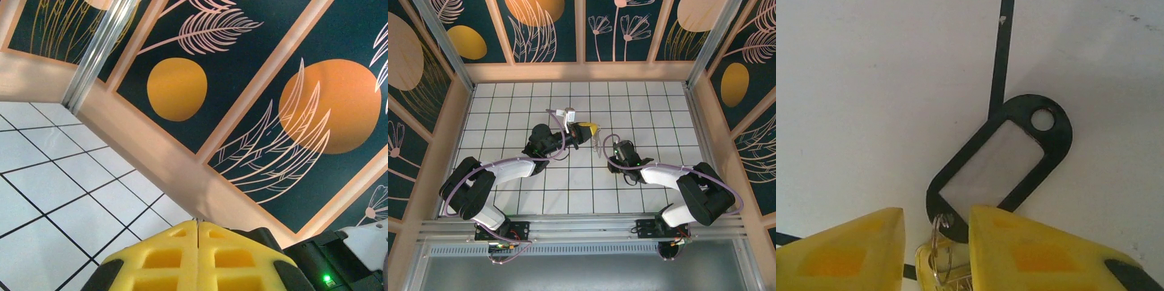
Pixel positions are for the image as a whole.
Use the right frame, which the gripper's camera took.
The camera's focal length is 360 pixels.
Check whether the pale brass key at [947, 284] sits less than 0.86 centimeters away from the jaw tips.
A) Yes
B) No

B

